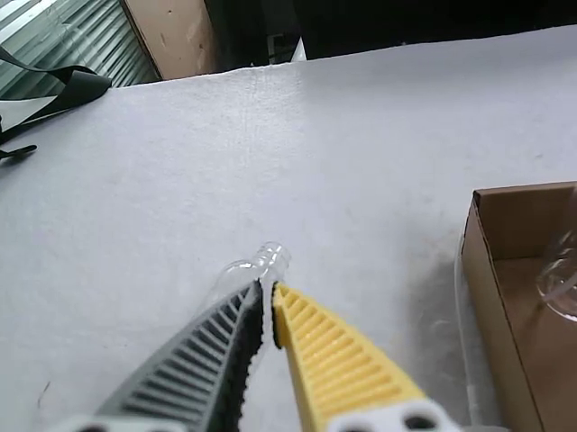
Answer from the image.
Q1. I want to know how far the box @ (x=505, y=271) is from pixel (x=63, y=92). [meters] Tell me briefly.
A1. About 0.496 m.

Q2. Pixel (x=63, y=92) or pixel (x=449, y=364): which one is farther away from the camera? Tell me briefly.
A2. Pixel (x=63, y=92) is further away.

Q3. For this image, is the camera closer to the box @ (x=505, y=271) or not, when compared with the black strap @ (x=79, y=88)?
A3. Yes.

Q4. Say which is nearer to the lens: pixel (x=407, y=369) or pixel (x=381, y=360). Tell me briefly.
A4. That would be pixel (x=381, y=360).

